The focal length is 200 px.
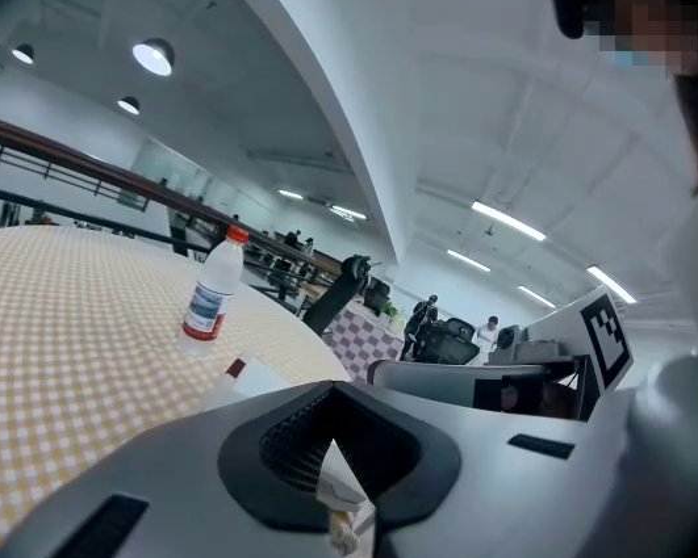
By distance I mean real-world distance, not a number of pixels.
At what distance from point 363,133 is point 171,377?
7.080 ft

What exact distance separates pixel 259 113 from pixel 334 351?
16.931 ft

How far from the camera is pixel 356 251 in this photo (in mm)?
5947

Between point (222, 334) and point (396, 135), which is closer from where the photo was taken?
point (222, 334)

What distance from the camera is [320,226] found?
6.225m

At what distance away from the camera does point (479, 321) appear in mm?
5210

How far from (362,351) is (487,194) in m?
3.844

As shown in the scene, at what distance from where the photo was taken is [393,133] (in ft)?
7.157

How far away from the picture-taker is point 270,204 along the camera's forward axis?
639.1 cm

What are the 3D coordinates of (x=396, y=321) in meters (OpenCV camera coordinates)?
(0.400, 0.353, 1.638)

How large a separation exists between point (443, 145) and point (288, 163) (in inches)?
164.52

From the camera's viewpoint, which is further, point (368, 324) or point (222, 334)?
point (368, 324)

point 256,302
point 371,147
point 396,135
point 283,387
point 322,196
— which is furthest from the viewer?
point 322,196

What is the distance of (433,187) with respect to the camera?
3883mm

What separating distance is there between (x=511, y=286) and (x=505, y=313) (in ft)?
2.628

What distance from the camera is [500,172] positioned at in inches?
105.00

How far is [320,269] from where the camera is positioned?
86.01 inches

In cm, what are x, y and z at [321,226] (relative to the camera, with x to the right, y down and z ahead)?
(-87.4, -169.8, 621.4)

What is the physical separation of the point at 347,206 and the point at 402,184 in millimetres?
2988

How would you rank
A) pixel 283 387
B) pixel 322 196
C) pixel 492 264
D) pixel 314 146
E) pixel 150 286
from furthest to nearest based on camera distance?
pixel 322 196 > pixel 492 264 > pixel 314 146 > pixel 150 286 > pixel 283 387

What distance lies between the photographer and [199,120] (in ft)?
12.010

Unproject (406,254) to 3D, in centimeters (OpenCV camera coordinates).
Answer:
(174.5, -75.2, 588.1)

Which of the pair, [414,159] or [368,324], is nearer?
[368,324]
